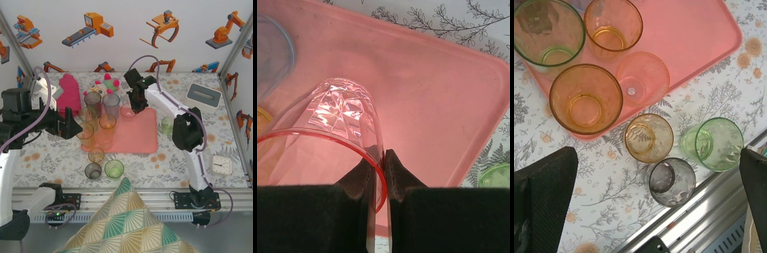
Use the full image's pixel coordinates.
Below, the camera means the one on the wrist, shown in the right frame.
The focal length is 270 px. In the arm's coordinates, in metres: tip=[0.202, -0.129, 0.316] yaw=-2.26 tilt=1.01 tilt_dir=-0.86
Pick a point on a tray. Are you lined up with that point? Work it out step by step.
Tray: at (704, 32)
Where the gripper would land if lowered vertically: (611, 152)
Offset right in the image ≈ 0.172 m
Offset up in the image ≈ 0.230 m
Image right, in the arm's axes = (cos(yaw), sin(yaw)) = (cos(-2.26), sin(-2.26)) = (-0.636, -0.772)
Image up, in the arm's axes = (-sin(yaw), cos(yaw)) = (0.772, -0.636)
Move = offset right × image right + offset up × image up = 0.172 × (-0.636, -0.772) + 0.230 × (0.772, -0.636) = (0.068, -0.279) m
Target = tip + move = (0.202, -0.129) + (0.068, -0.279) = (0.270, -0.408) m
Distance to move = √(0.068² + (-0.279)²) = 0.287 m
Lined up (within 0.02 m)? 0.287 ≥ 0.02, so no
